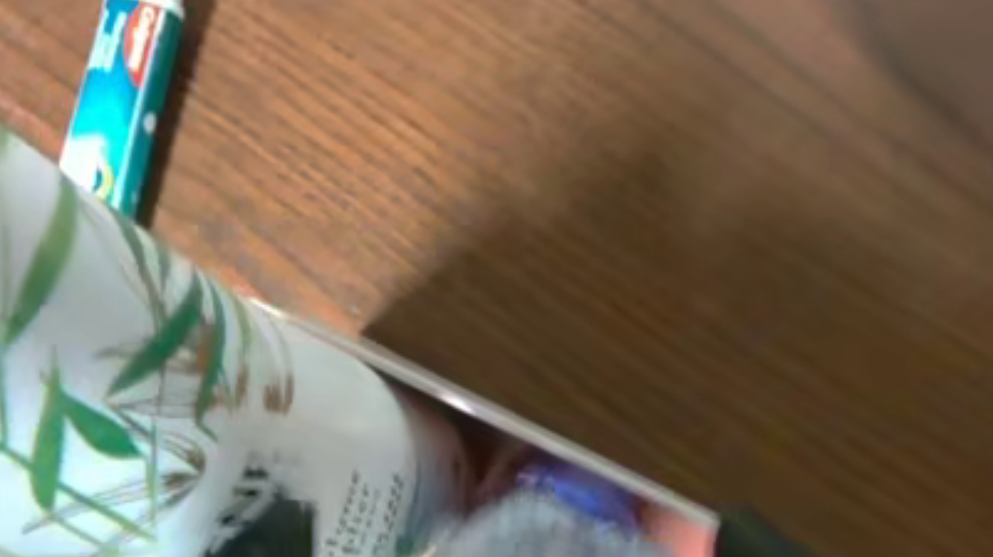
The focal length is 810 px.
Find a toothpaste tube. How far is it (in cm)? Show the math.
Position in the image: (105, 154)
Edge pixels: (91, 58), (167, 77)
Span in the image = sqrt((167 - 91)^2 + (77 - 58)^2) = 78 px
Physical span ≈ 2.1 cm
Distance from the camera = focal length * physical span / span in the image = 810 * 2.1 / 78 = 21.8 cm
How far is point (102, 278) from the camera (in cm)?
7.2
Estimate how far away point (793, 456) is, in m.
0.225
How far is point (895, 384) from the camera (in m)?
0.227
